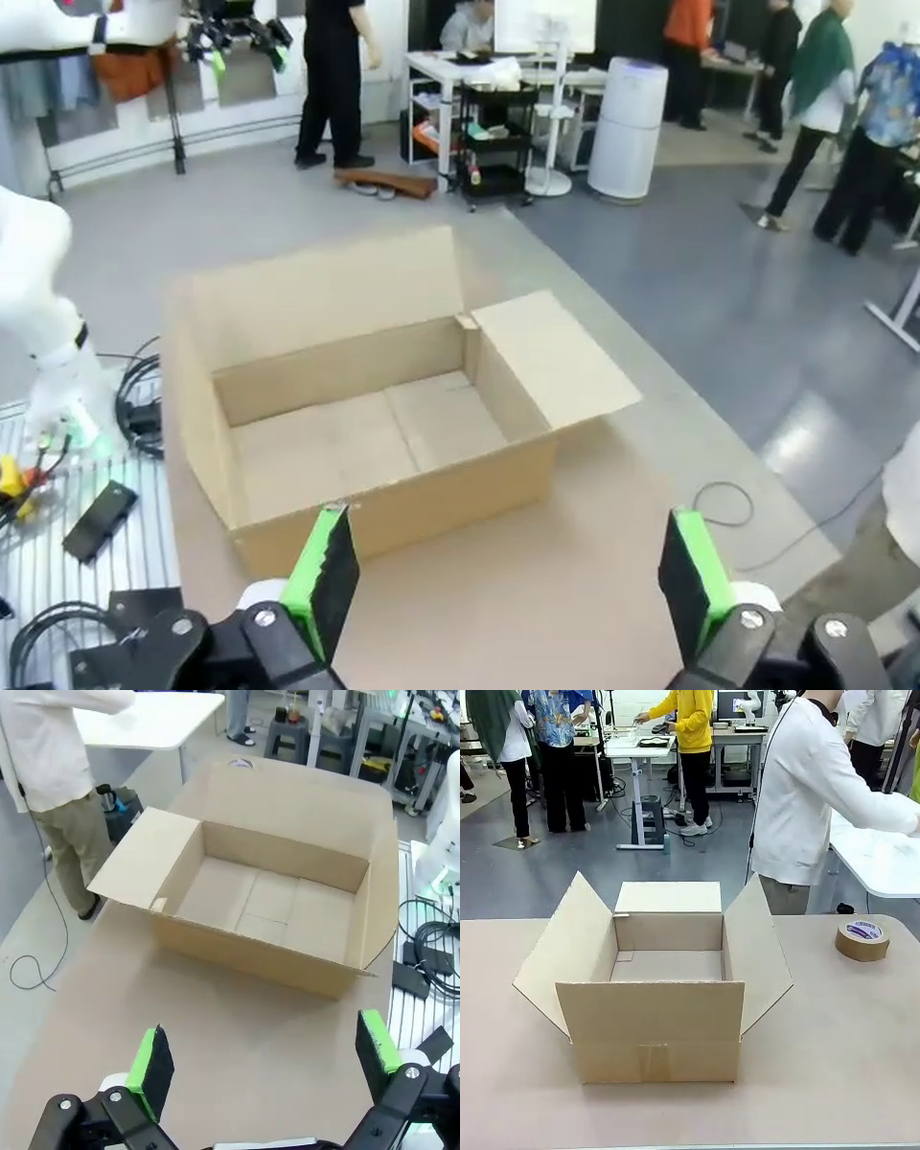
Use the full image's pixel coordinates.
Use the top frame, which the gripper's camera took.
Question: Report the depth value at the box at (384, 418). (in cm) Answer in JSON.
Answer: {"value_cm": 76.5}

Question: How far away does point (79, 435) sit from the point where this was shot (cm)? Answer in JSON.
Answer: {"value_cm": 83.4}

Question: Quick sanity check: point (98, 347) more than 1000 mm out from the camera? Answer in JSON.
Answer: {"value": true}

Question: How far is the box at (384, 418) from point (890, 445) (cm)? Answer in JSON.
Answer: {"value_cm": 228.2}

